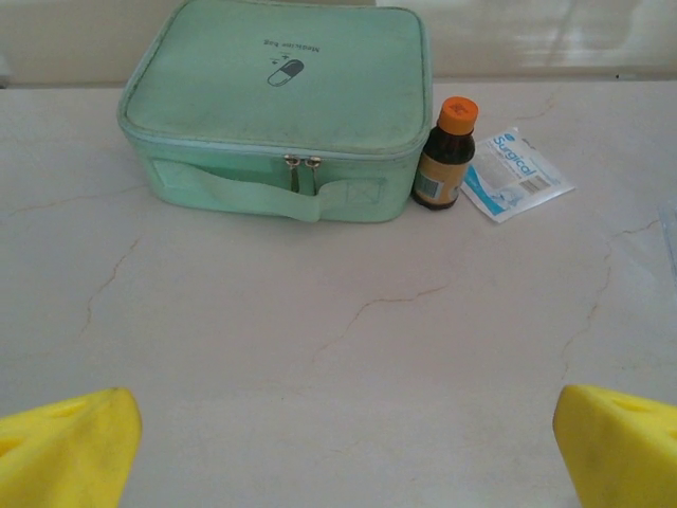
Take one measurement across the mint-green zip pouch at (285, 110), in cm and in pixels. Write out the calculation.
Physical size ≈ 24.8 cm
Endpoints: (120, 103), (432, 118)
Size in pixels = √((432 − 120)² + (118 − 103)²) = 312 px
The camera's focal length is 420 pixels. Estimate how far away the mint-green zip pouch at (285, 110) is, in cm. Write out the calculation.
Distance from the camera = focal length × physical size ÷ size in pixels = 420 × 24.8 ÷ 312 = 33.4 cm
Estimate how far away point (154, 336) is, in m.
0.318
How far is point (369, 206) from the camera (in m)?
0.358
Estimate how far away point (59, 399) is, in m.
0.290
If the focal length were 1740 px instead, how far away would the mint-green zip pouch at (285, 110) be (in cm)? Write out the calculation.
Distance from the camera = focal length × physical size ÷ size in pixels = 1740 × 24.8 ÷ 312 = 138.3 cm
